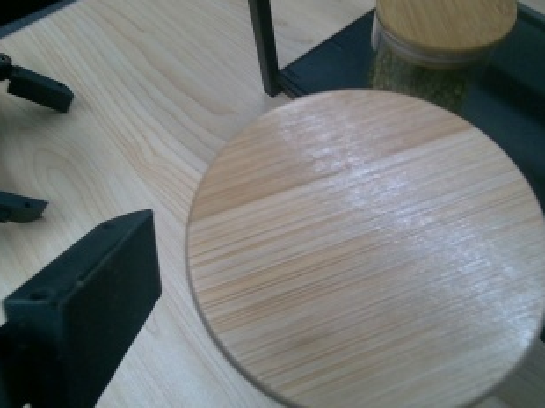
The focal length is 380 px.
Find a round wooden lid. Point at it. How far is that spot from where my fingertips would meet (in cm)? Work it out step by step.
Where the fingertips would meet: at (321, 219), depth ≈ 11.2 cm
Round wooden lid: at (443, 18), depth ≈ 18.6 cm
Forward = object depth - fingertip depth = 18.6 - 11.2 = 7.4 cm
Right of the fingertips ≈ 6.6 cm
Down from the fingertips ≈ -9.4 cm
Distance = sqrt(forward^2 + right^2 + down^2) = sqrt(7.4^2 + 6.6^2 + (-9.4)^2) = 13.7 cm
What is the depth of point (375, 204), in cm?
9.2
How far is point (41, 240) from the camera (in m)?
0.28
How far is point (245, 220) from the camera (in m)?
0.09
